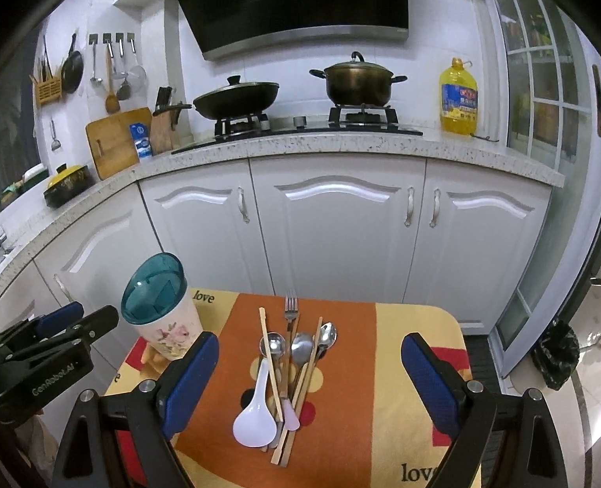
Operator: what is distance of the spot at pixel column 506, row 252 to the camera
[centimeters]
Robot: 56
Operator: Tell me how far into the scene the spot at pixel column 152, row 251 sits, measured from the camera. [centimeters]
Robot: 81
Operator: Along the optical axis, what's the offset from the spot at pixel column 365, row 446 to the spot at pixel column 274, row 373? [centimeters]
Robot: 10
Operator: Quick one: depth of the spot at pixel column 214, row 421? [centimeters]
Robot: 25
